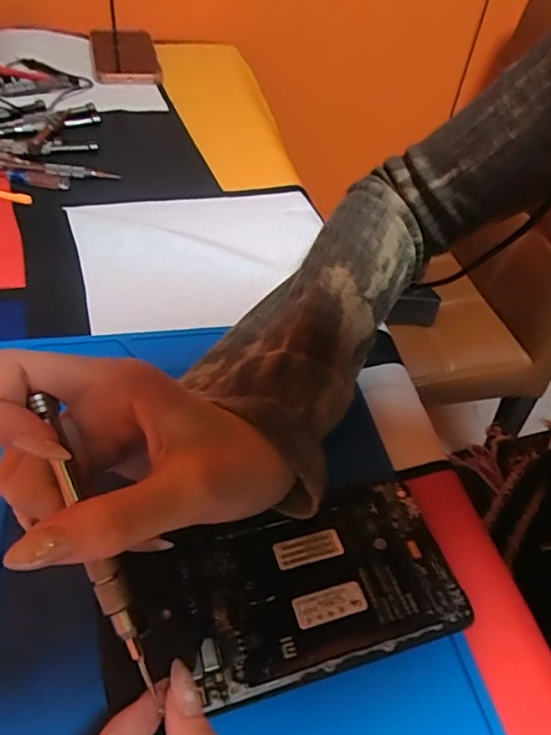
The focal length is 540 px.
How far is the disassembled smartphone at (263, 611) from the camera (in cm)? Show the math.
Edges: (102, 656), (439, 546)
Physical span parallel to the image plane: about 15.0 cm
Apparent span = sqrt((439 - 102)^2 + (656 - 546)^2) = 354 px
Distance = focal length * physical span / apparent span = 540 * 15.0 / 354 = 22.9 cm
